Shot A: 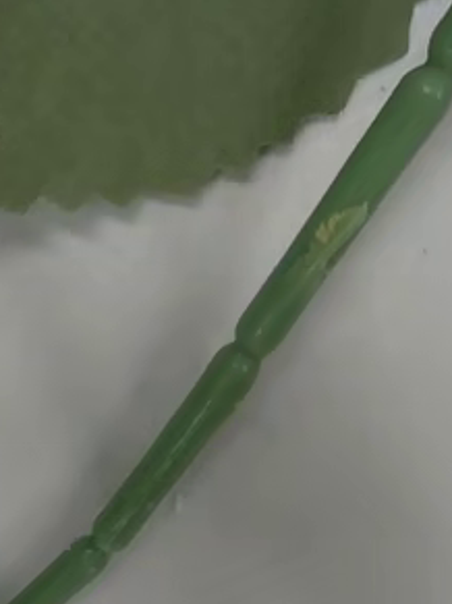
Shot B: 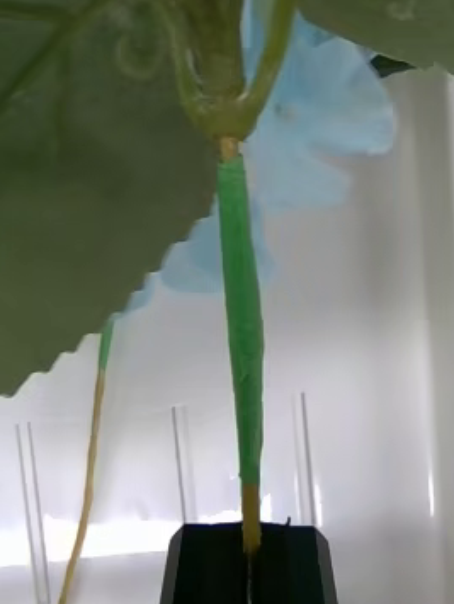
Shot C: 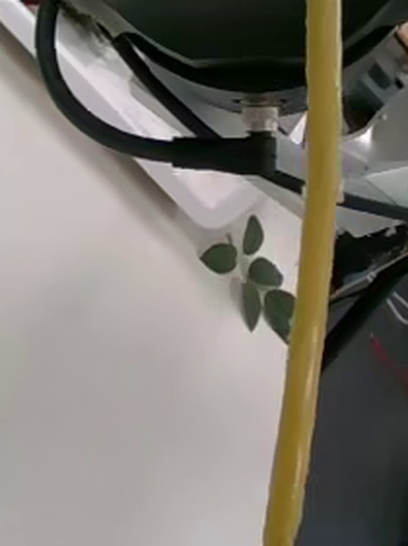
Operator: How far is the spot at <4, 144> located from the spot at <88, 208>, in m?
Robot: 0.083
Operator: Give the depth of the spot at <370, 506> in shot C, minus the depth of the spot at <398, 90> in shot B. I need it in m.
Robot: 2.021
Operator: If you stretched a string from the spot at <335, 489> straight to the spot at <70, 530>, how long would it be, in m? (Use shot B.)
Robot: 0.107
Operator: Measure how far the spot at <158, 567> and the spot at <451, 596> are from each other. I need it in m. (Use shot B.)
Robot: 0.118
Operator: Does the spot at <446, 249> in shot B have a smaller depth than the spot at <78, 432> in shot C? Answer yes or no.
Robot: yes
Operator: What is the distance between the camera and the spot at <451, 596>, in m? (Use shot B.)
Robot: 0.282
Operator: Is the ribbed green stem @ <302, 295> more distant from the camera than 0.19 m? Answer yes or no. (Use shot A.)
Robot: no
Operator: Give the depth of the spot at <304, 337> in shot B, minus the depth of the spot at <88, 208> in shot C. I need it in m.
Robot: -0.342
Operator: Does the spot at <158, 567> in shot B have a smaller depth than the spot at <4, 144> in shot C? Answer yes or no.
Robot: yes
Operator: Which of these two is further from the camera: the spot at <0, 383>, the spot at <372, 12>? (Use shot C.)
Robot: spot at <0, 383>
